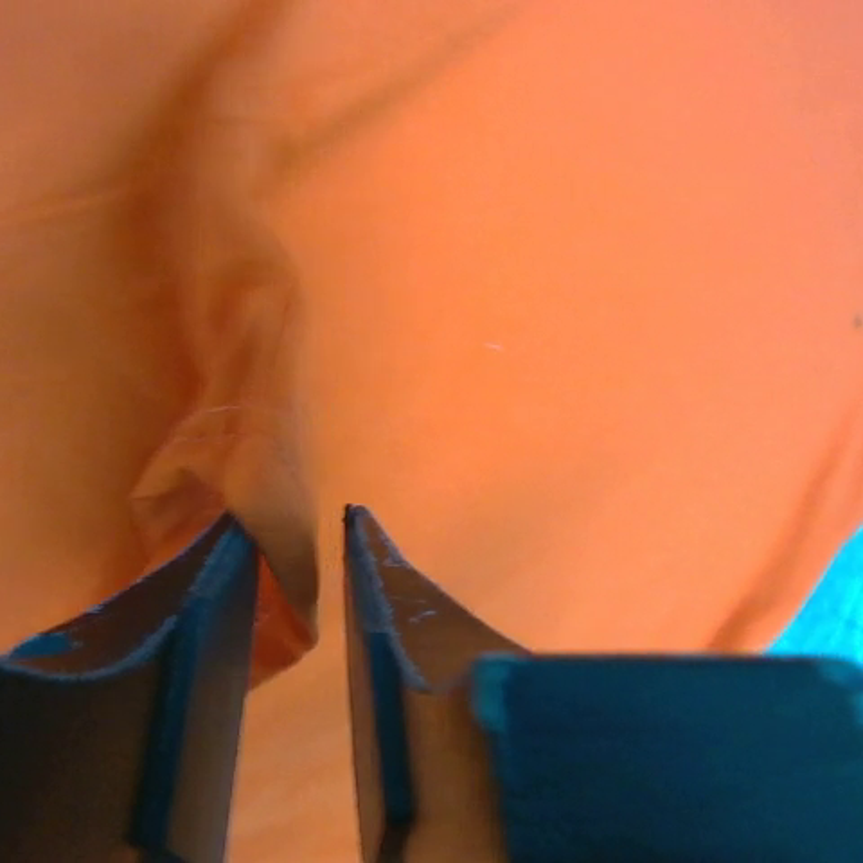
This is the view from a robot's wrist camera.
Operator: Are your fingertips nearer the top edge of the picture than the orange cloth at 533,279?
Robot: no
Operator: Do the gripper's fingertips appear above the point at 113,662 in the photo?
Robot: yes
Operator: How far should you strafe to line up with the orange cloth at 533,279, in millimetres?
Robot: right 62 millimetres
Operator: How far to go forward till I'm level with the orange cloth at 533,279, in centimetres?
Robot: 7.7 centimetres
